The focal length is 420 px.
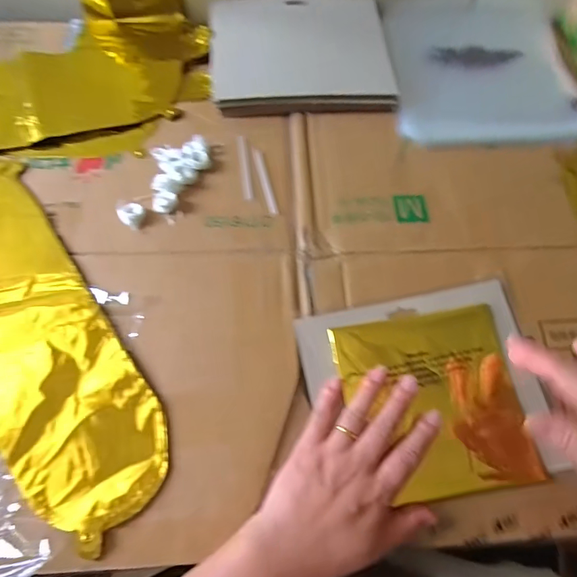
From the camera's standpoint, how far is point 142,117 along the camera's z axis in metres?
0.47

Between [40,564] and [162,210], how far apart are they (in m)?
0.29

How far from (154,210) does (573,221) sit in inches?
16.45

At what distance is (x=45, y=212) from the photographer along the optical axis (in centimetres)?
41.4

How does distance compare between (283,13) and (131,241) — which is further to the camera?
(283,13)

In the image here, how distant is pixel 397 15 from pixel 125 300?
547 mm

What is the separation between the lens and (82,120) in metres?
0.46

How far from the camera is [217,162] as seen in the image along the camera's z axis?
44.2cm

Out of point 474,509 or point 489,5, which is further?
point 489,5

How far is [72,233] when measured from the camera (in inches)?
15.92

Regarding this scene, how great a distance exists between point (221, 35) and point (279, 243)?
0.939 ft

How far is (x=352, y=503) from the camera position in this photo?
0.28 m

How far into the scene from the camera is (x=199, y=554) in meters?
0.30

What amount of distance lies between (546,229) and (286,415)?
1.038 ft

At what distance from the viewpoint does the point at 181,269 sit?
0.39m

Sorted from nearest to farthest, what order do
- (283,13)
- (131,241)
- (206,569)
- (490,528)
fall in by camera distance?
1. (206,569)
2. (490,528)
3. (131,241)
4. (283,13)

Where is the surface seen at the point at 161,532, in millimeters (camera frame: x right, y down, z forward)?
(-92, 177, 304)

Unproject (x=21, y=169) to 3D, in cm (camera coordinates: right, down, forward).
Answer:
(-26.7, -11.8, 43.3)

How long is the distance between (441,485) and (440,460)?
19 millimetres

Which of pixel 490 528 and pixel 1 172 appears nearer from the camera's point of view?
pixel 490 528

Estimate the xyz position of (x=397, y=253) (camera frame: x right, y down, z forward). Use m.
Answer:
(0.106, -0.034, 0.408)

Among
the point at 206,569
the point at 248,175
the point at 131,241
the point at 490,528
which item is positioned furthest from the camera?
the point at 248,175

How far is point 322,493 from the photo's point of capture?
0.942 feet
